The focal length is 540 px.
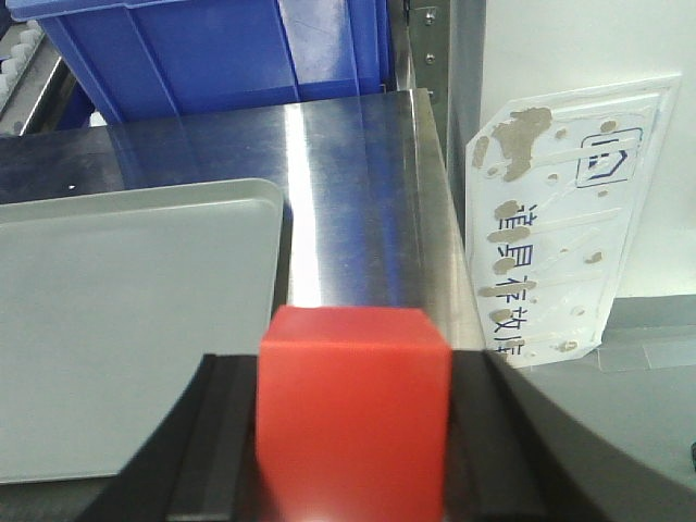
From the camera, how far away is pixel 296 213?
434 millimetres

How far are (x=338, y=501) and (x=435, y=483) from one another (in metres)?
0.018

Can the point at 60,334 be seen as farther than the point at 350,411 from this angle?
Yes

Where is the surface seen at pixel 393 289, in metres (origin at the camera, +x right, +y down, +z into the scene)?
(0.029, 0.032, 0.366)

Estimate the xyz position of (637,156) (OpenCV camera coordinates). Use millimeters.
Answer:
(446, -136, 842)

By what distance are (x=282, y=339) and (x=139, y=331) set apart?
0.305 metres

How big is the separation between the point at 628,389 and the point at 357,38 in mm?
964

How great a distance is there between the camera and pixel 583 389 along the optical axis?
113.6 centimetres

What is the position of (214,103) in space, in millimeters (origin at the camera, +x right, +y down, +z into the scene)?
(-147, -152, 584)

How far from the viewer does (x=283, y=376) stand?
93mm

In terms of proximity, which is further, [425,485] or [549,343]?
[549,343]

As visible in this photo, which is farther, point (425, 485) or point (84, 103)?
point (84, 103)

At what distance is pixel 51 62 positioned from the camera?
668mm

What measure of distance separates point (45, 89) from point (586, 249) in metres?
0.859

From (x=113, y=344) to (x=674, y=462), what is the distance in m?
1.067

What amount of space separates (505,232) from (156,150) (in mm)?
595

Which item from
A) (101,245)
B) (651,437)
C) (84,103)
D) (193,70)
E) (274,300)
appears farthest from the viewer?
(651,437)

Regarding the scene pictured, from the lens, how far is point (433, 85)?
26.90 inches

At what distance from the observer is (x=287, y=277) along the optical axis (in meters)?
0.385

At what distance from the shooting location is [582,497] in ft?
0.217

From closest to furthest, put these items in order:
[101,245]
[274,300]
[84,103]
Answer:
[274,300], [101,245], [84,103]

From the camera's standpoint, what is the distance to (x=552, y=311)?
3.423ft

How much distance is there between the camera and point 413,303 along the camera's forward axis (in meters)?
0.355
